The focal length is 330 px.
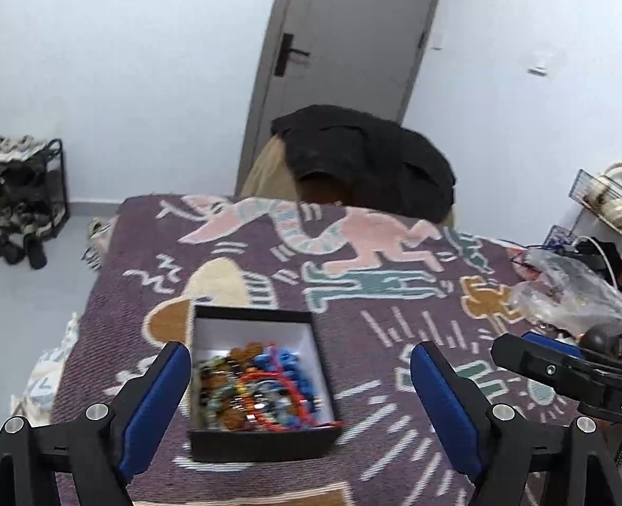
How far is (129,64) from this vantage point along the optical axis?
1201 mm

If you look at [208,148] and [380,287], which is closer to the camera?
[380,287]

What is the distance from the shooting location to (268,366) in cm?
25.5

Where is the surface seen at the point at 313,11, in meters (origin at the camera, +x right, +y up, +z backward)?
(0.024, 1.204, -1.293)

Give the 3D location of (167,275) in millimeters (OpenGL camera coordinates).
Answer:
(-167, -26, -354)

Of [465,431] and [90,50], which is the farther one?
[90,50]

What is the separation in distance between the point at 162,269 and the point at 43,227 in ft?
4.963

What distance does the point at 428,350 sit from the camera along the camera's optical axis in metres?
0.106

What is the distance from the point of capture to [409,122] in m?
1.721

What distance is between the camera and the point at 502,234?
1.124 m

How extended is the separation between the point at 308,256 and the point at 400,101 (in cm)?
162.7

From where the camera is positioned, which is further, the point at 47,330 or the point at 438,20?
the point at 438,20

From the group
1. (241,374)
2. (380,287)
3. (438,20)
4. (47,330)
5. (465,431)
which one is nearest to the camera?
(465,431)

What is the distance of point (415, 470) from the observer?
227mm

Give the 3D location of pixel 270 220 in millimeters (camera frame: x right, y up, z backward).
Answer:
(-62, 50, -500)

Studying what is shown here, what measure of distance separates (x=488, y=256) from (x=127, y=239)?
669 mm

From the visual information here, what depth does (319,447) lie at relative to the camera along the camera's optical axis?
0.207 m

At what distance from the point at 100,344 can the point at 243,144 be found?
5.121 feet

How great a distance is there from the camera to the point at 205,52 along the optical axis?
1.296m

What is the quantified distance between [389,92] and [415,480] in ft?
6.108

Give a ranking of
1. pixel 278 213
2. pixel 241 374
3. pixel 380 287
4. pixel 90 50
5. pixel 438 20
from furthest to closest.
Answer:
pixel 438 20, pixel 90 50, pixel 278 213, pixel 380 287, pixel 241 374

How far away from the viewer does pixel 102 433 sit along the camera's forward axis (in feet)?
0.201

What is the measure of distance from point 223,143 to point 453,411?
5.665 ft
